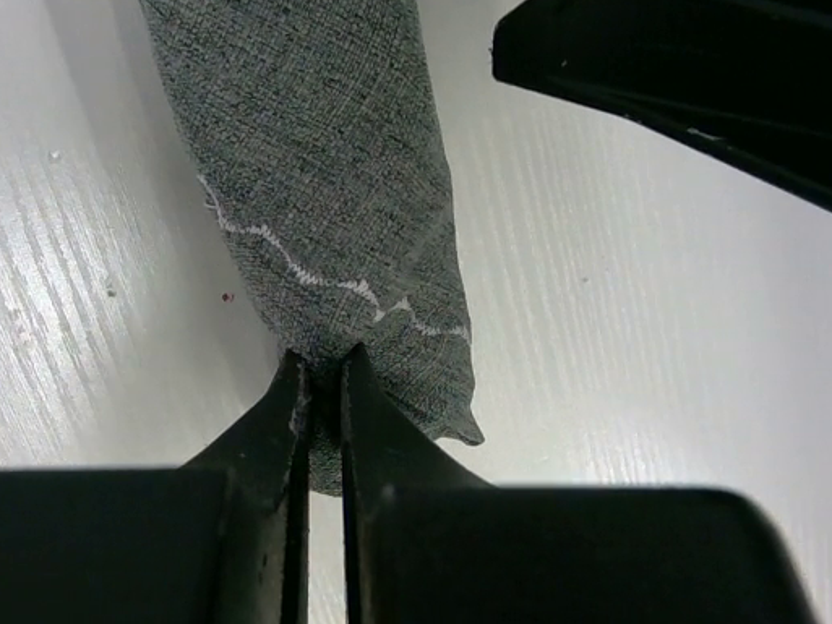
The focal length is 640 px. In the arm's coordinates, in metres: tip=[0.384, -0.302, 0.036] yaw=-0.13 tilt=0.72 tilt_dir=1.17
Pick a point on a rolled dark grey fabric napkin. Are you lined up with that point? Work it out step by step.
Rolled dark grey fabric napkin: pixel (307, 117)
Going straight down, the gripper lands at: (304, 317)
Error right in the image ≈ -0.005 m
Error up in the image ≈ 0.052 m
Image right, in the arm's axes = (cos(yaw), sin(yaw)) = (cos(-0.13), sin(-0.13)) = (0.992, -0.130)
Image up, in the arm's axes = (-sin(yaw), cos(yaw)) = (0.130, 0.992)
Move = error right × image right + error up × image up = -0.005 × (0.992, -0.130) + 0.052 × (0.130, 0.992) = (0.002, 0.052) m
Goal = tip + move = (0.384, -0.302) + (0.002, 0.052) = (0.386, -0.250) m
Length of the move = √(0.002² + 0.052²) = 0.052 m
Lined up (within 0.02 m)? 0.052 ≥ 0.02, so no
